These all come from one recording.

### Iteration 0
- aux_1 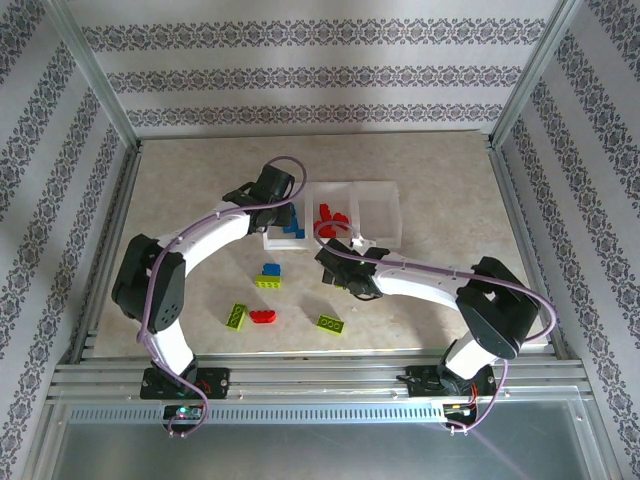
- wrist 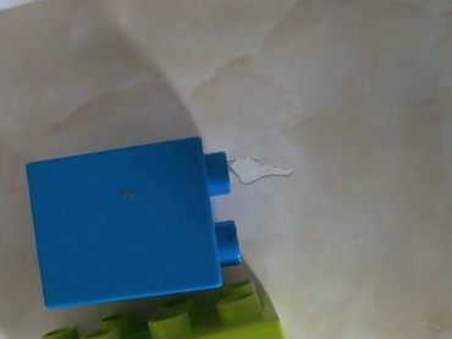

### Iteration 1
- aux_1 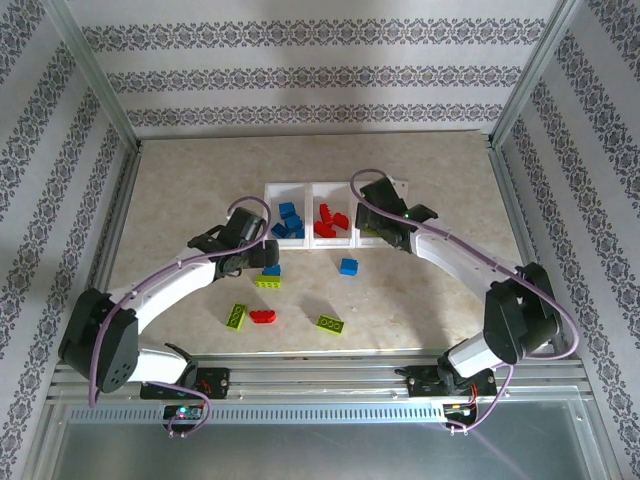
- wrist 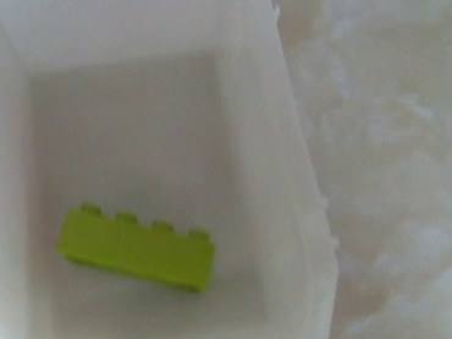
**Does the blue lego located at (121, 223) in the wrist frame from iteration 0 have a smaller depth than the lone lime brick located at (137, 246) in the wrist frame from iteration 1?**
Yes

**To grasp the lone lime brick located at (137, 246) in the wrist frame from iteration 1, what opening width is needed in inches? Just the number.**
0.8

